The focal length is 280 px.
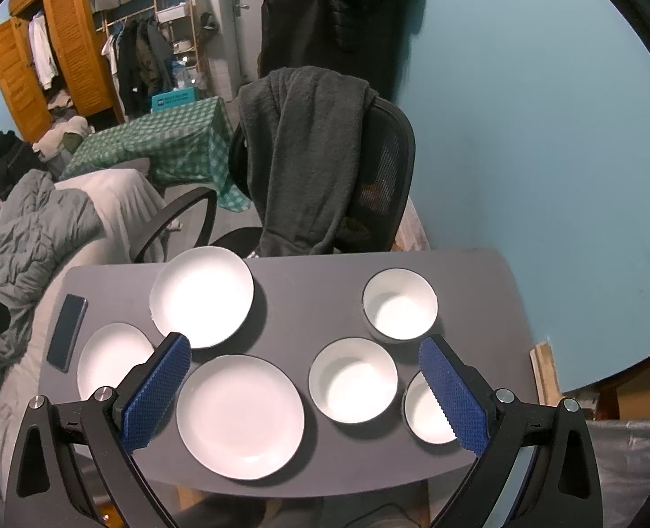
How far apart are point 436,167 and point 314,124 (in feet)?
1.354

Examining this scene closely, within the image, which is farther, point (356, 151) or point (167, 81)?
point (167, 81)

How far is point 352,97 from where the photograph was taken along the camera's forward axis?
0.409m

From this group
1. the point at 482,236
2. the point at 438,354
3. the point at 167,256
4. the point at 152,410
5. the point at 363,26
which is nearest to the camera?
the point at 152,410

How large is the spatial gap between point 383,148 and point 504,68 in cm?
30.8

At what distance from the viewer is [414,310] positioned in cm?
39.2

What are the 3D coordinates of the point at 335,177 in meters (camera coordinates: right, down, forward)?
(0.021, -0.164, 0.510)

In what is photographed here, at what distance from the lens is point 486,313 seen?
408 mm

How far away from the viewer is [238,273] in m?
0.394

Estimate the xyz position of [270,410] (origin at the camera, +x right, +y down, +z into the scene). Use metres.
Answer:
(-0.067, 0.187, 0.314)

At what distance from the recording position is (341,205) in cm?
54.1

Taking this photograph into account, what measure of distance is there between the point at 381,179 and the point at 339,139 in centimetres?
10.4

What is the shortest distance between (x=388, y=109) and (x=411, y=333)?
0.358m

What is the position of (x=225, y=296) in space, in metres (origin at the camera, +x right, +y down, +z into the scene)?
(-0.146, 0.049, 0.387)

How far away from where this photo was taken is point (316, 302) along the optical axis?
0.408 metres

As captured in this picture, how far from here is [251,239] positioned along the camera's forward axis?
2.345ft

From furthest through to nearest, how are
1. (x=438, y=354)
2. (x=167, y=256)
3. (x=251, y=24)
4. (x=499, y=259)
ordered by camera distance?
(x=251, y=24) → (x=167, y=256) → (x=499, y=259) → (x=438, y=354)

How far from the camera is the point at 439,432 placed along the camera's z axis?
289 mm

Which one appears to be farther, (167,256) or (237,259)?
(167,256)

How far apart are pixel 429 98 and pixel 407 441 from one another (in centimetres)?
80.4

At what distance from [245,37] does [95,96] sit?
1420 millimetres

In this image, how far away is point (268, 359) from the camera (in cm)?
35.8

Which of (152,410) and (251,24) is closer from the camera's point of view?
(152,410)
